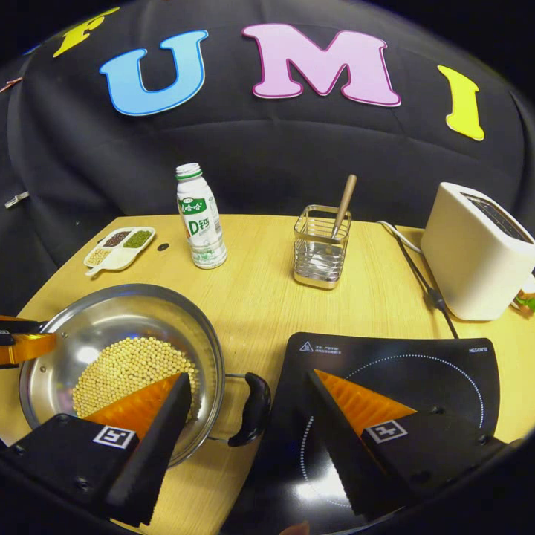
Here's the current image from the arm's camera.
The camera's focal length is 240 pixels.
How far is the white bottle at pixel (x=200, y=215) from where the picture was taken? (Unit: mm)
About 360 mm

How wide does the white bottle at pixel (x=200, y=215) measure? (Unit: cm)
About 6.0 cm

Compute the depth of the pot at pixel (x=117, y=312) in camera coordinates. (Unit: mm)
About 275 mm

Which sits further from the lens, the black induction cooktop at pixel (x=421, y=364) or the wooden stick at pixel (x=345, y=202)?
The wooden stick

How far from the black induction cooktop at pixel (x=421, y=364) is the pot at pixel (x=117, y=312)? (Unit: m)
About 0.365 m

